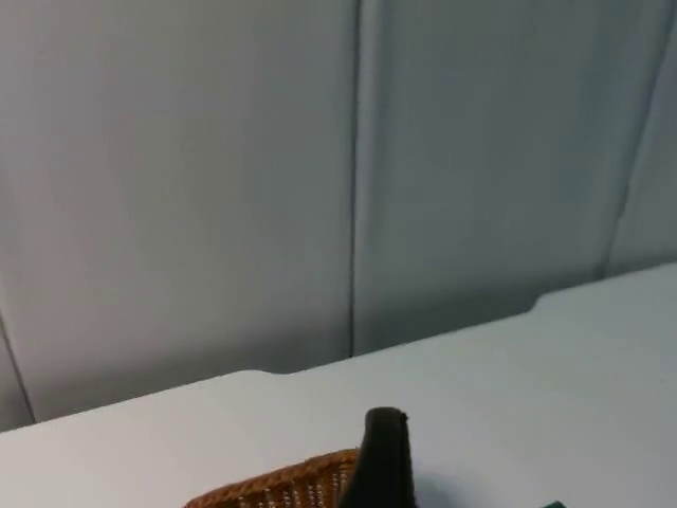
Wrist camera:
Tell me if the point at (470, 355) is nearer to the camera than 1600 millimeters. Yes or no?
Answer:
Yes.
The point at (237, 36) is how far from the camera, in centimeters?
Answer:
62.6 centimeters, roughly.
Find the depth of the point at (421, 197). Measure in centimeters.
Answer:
I'd say 80.6 centimeters.
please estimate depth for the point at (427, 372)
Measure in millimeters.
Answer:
Close to 784 millimeters.
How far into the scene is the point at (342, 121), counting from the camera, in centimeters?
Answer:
It's about 71.2 centimeters away.
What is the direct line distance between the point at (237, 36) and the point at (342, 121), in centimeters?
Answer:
Straight line: 14.6 centimeters.
